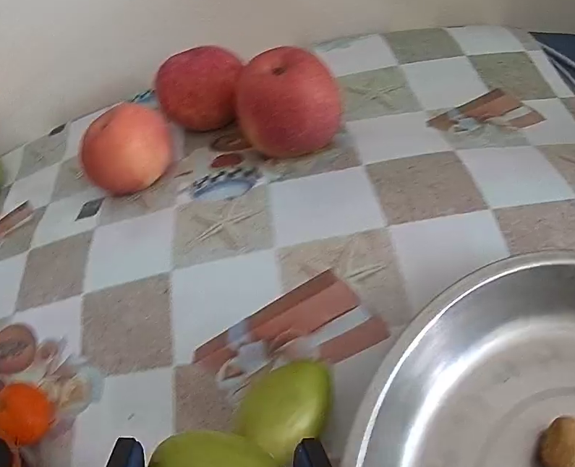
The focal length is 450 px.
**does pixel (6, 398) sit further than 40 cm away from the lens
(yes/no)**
no

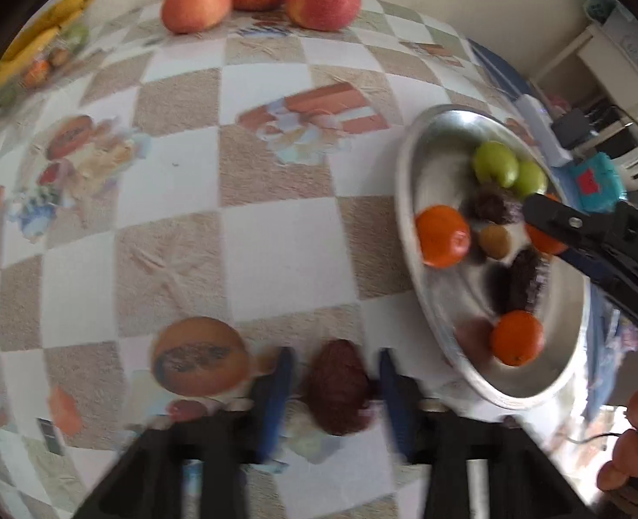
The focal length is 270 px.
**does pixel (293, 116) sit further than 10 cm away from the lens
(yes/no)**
yes

